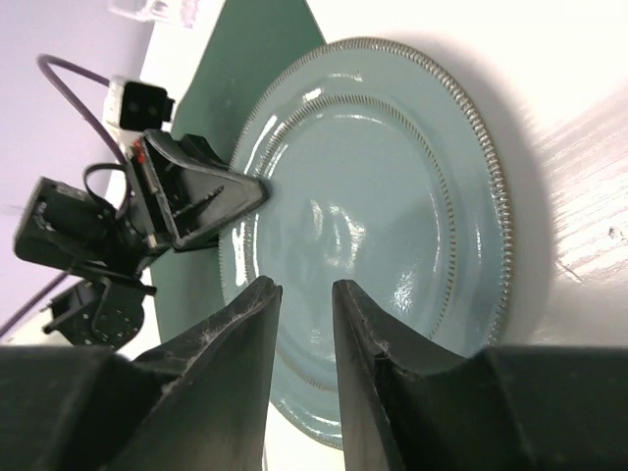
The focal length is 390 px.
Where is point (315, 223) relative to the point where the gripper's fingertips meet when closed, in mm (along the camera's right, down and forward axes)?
(5, -25, 101)

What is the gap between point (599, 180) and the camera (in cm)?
13.0

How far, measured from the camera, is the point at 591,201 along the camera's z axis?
13.2 centimetres

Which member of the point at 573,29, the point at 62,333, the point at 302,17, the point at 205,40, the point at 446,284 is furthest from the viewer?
the point at 205,40

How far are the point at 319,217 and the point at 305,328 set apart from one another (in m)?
0.073

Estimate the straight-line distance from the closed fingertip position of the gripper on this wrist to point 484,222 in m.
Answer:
0.080

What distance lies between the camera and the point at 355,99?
0.219 meters

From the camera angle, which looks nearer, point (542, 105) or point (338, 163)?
point (542, 105)

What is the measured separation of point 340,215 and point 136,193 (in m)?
0.174

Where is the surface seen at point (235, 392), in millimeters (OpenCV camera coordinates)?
(-13, 29, 68)

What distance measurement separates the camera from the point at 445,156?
0.177 meters

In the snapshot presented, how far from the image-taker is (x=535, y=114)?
147mm

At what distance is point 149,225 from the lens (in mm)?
299

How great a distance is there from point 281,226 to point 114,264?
0.181 m

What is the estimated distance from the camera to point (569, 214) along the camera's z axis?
0.137m

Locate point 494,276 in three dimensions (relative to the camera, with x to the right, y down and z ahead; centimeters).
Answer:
(7.6, 1.8, 15.9)

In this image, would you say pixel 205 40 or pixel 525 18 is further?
pixel 205 40

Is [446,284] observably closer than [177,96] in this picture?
Yes

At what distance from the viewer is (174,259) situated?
0.477 m

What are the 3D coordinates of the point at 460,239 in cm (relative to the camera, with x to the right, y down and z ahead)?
(6.6, 0.3, 17.1)

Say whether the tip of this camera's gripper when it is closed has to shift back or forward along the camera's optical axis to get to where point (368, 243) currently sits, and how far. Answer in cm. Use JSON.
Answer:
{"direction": "forward", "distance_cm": 6.7}

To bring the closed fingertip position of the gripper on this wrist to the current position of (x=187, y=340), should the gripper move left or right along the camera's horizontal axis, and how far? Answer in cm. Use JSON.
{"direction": "left", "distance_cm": 2.3}

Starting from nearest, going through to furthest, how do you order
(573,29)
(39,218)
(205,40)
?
(573,29) < (39,218) < (205,40)

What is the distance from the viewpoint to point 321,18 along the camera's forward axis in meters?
0.253

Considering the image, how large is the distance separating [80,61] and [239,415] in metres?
0.741

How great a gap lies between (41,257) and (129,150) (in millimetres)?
116

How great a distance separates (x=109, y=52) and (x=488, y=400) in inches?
30.05
